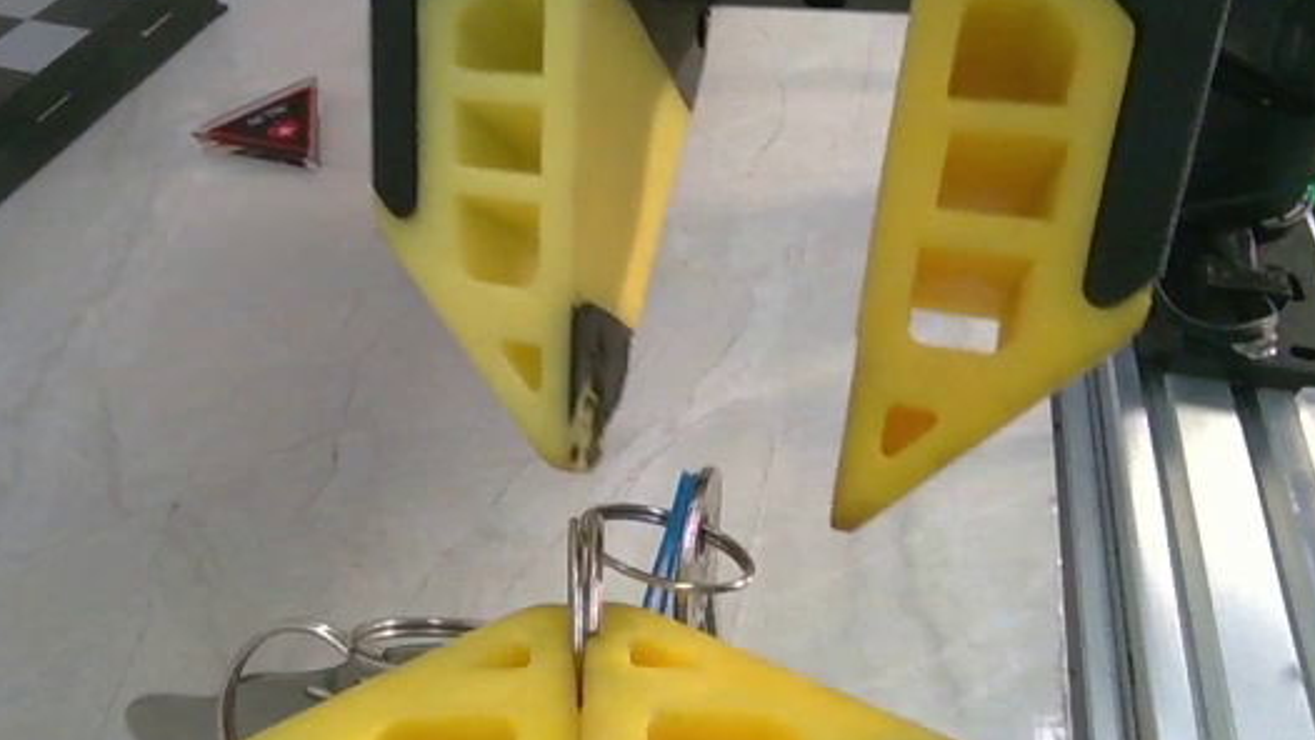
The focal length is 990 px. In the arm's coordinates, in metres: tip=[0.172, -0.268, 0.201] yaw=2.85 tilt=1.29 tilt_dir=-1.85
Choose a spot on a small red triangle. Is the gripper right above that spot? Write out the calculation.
Small red triangle: pixel (278, 126)
Where the gripper would land: below the picture
Gap right in the picture ~ -0.149 m
Gap up in the picture ~ 0.354 m
Picture right, in the arm's axes = (cos(yaw), sin(yaw)) = (cos(2.85), sin(2.85)) = (-0.958, 0.287)
Picture up, in the arm's axes = (-sin(yaw), cos(yaw)) = (-0.287, -0.958)
Move = gap right * picture right + gap up * picture up = -0.149 * (-0.958, 0.287) + 0.354 * (-0.287, -0.958) = (0.041, -0.382) m
New position = tip + move = (0.172, -0.268) + (0.041, -0.382) = (0.213, -0.650) m
Length of the move = sqrt(0.041**2 + (-0.382)**2) = 0.384 m
Lined up (within 0.02 m)? 0.384 >= 0.02, so no
